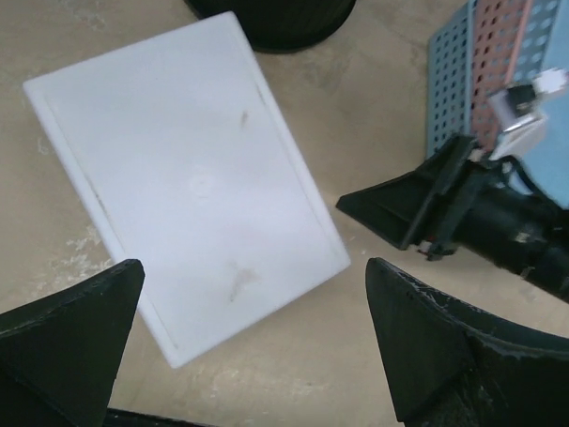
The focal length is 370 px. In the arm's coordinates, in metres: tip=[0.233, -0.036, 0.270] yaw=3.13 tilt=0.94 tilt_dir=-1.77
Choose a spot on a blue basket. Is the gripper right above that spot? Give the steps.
Blue basket: pixel (451, 44)
Going straight down, the gripper lands at: (208, 249)
Gap right in the picture ≈ 0.292 m
Gap up in the picture ≈ 0.248 m
Picture right, in the arm's axes = (cos(yaw), sin(yaw)) = (cos(3.13), sin(3.13)) = (-1.000, 0.012)
Picture up, in the arm's axes = (-sin(yaw), cos(yaw)) = (-0.012, -1.000)
Move = gap right · picture right + gap up · picture up = 0.292 · (-1.000, 0.012) + 0.248 · (-0.012, -1.000) = (-0.295, -0.244) m
Goal = tip + move = (0.233, -0.036) + (-0.295, -0.244) = (-0.062, -0.280) m
Distance to move = √((-0.295)² + (-0.244)²) = 0.383 m
Lined up (within 0.02 m)? 0.383 ≥ 0.02, so no
